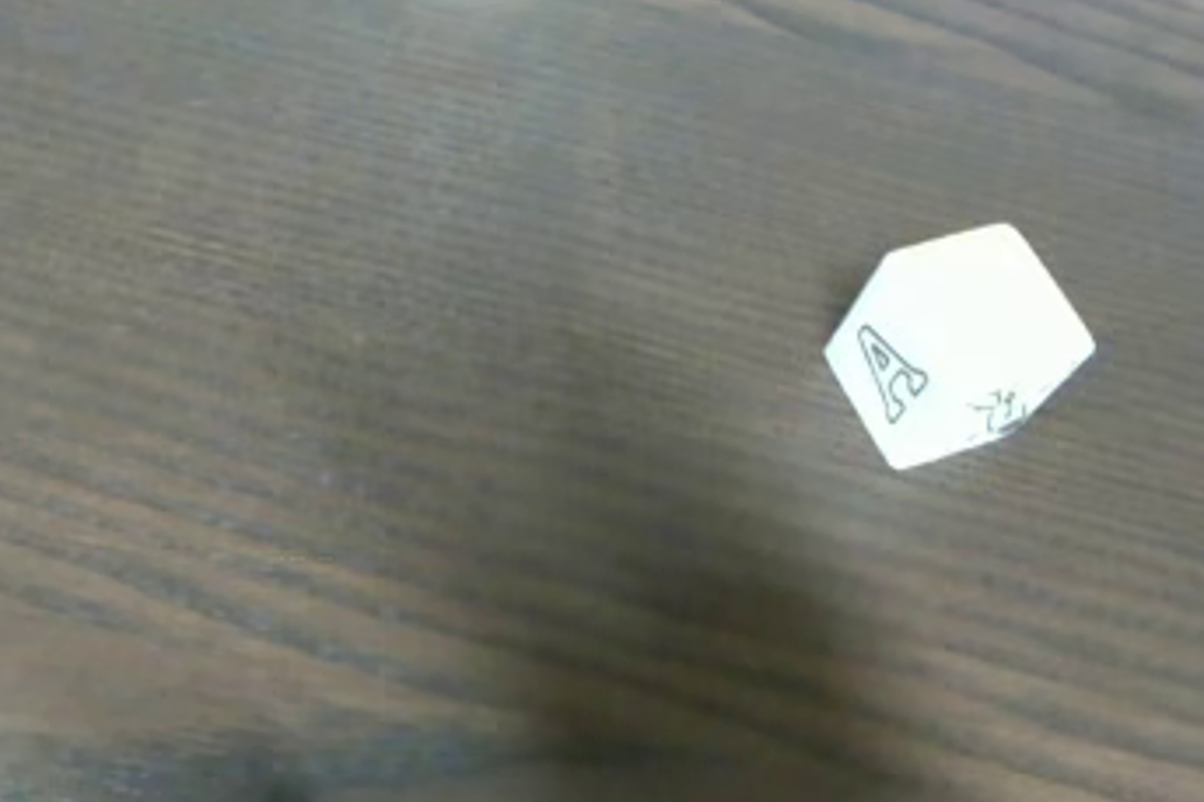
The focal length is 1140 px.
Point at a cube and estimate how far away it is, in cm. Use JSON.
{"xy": [960, 344], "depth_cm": 19.5}
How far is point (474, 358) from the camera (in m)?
0.22
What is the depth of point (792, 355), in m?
0.23
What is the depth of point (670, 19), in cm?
26.9
